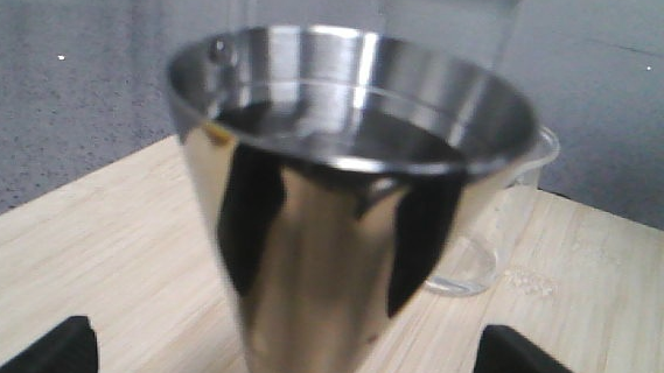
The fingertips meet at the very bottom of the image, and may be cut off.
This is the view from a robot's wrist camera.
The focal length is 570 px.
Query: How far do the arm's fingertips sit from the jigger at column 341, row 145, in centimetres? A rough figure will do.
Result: 5 centimetres
